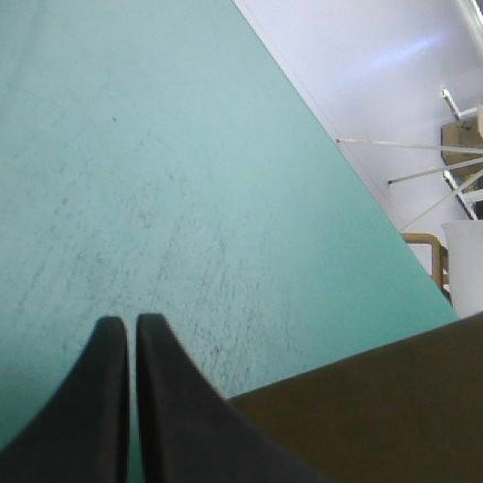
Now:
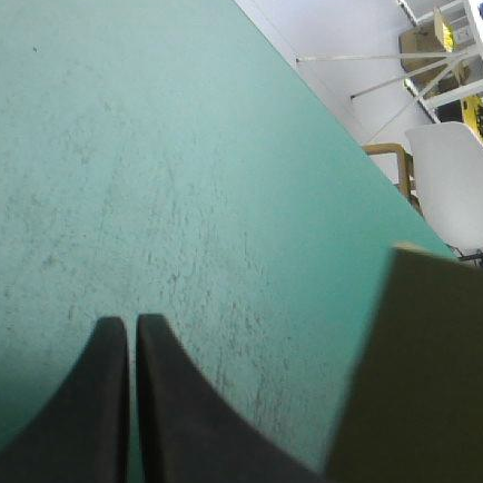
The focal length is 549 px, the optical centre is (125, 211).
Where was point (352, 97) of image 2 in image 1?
[389, 182]
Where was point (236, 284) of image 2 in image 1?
[274, 363]
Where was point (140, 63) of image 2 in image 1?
[204, 139]
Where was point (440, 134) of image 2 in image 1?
[477, 231]
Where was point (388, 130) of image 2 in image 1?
[424, 220]
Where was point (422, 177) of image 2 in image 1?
[456, 273]
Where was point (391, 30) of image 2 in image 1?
[433, 121]
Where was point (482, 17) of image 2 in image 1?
out of view
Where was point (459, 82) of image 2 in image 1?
out of view
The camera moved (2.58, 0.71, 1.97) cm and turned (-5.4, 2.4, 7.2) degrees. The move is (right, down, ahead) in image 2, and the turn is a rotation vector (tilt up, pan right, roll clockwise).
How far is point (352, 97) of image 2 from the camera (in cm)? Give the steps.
In image 1: (389, 182)
Lens distortion: small
Corrected for the turn = (389, 182) rotated by (5.4, -2.4, -7.2) degrees = (355, 99)
Parallax in x = 355 - 352 = 3 px, too small to triangulate
Estimated depth ≈ 277.6 cm
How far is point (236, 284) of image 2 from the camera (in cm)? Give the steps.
In image 1: (274, 363)
Lens distortion: small
Corrected for the turn = (274, 363) rotated by (5.4, -2.4, -7.2) degrees = (261, 290)
Parallax in x = 261 - 236 = 25 px
Pixels from centre = 261 - 125 = 136 px
Depth = (focal length · move right - pixels from centre · move ahead) / parallax = (549 · 2.58 - 136 · 1.97) / 25 = (1416.42 - 267.92) / 25 = 1148.5 / 25 = 45.9 cm
